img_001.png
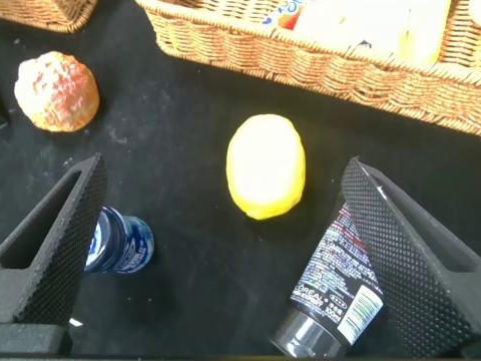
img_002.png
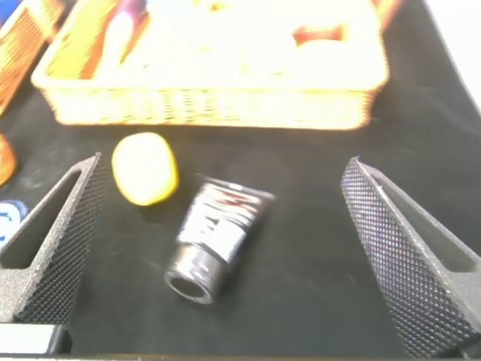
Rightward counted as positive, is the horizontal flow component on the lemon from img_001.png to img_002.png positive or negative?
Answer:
negative
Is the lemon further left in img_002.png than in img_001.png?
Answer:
yes
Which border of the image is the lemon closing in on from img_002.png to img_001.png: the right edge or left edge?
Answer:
right edge
